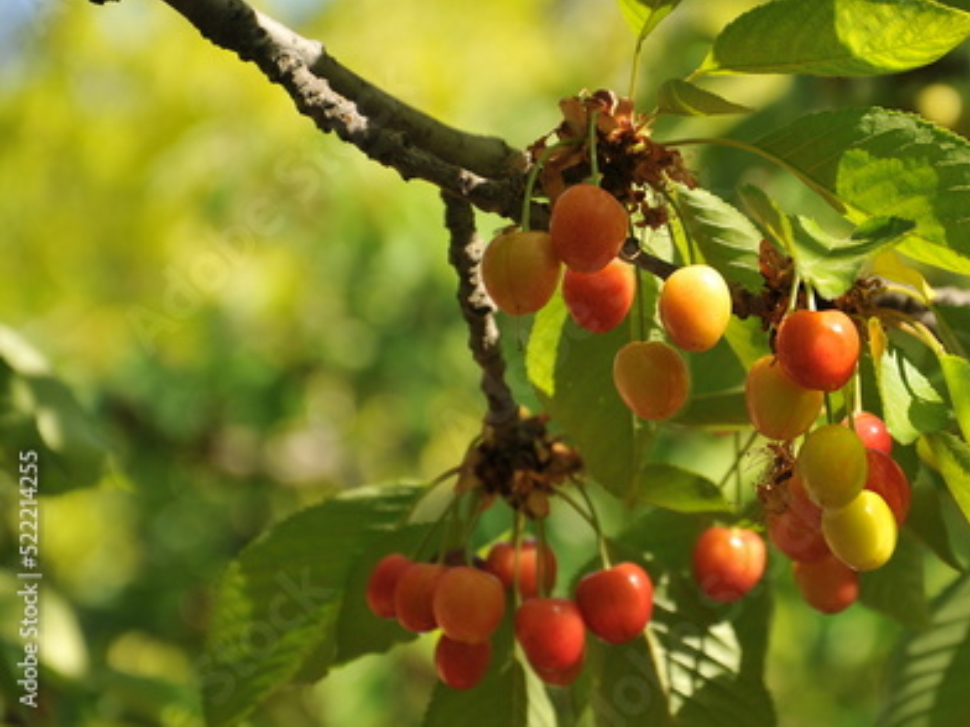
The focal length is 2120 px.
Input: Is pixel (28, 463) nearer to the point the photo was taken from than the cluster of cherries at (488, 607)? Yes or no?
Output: No
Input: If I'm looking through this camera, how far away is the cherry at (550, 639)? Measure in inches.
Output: 20.5 inches
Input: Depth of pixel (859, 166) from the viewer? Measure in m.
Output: 0.467 metres
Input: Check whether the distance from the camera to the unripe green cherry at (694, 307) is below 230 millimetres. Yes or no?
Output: No
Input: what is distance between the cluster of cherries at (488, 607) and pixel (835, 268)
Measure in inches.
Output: 5.5 inches
